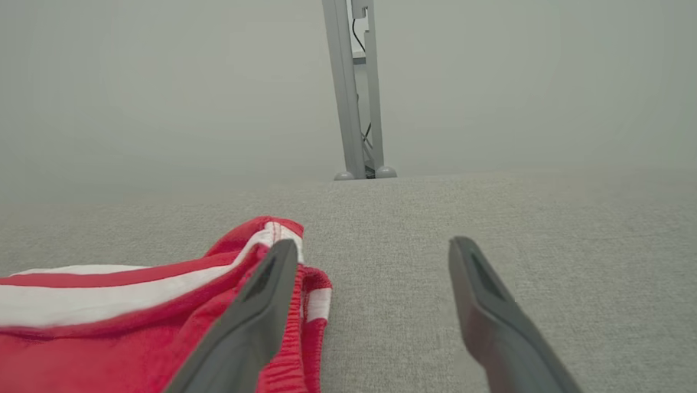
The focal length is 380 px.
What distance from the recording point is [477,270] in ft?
0.292

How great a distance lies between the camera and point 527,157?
0.656m

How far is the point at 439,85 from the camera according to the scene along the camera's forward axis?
24.26 inches

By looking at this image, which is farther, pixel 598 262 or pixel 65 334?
pixel 598 262

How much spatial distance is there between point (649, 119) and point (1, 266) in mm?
854

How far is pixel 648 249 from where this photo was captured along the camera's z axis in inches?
9.68

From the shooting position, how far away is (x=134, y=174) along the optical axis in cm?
72.4

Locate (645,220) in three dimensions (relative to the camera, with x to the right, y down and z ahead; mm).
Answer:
(230, 18, 276)

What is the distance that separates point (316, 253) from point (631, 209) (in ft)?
0.840

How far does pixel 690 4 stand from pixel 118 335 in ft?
2.542

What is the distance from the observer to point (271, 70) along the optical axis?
2.041 feet

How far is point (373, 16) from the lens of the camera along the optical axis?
58.1 cm

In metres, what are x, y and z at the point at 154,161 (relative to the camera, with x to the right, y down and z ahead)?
(-0.354, -0.064, 0.709)

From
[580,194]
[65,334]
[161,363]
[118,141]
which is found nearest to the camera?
[161,363]

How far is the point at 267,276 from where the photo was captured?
0.297 feet

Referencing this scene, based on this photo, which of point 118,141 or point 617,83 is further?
point 118,141

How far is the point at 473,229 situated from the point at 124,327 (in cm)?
23.3

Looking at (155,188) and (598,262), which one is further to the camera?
(155,188)

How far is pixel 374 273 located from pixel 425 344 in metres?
0.065

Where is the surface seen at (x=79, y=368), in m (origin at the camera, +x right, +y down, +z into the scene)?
(-0.128, 0.082, 0.178)

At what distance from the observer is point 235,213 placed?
1.132 feet

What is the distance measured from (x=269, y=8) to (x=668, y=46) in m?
0.605

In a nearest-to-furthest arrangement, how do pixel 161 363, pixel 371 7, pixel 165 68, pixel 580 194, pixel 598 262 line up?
pixel 161 363 → pixel 598 262 → pixel 580 194 → pixel 371 7 → pixel 165 68
